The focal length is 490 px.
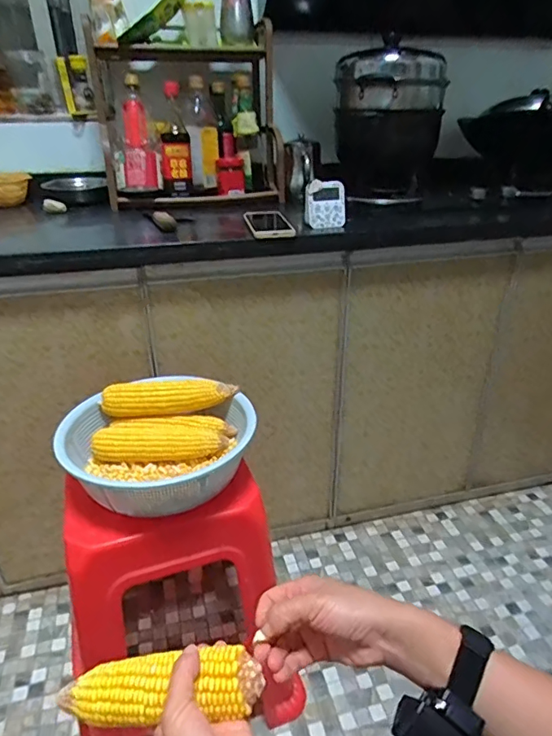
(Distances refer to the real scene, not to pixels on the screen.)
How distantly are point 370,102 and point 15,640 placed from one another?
1.394 metres

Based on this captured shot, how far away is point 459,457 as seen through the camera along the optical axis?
52.28 inches

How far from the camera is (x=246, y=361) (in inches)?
40.32

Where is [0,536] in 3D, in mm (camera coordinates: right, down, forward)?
(-588, 359, 1048)

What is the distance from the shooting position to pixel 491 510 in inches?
53.35

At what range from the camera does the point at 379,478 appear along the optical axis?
1274 millimetres

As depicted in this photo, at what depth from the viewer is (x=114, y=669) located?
406 millimetres

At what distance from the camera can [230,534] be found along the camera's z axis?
74.6 centimetres

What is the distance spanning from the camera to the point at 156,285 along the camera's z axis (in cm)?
90.1

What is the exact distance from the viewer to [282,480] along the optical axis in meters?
1.215

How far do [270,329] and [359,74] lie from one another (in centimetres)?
60.4

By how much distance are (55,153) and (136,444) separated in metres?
0.901

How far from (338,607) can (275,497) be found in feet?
2.730

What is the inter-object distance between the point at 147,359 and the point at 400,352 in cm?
55.8

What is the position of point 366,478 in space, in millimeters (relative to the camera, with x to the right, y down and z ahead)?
(234, 285, 1267)

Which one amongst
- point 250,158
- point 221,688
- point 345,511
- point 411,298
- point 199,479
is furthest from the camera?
point 345,511

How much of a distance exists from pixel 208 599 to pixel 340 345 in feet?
2.171

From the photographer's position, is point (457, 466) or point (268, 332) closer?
point (268, 332)

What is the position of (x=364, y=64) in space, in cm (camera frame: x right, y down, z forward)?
(19.3, -66.3, 107.3)

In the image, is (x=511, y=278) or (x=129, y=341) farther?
(x=511, y=278)

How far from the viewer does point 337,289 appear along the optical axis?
0.997m

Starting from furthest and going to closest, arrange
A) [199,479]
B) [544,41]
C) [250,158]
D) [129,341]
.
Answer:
[544,41] → [250,158] → [129,341] → [199,479]

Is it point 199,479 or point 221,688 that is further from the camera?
point 199,479
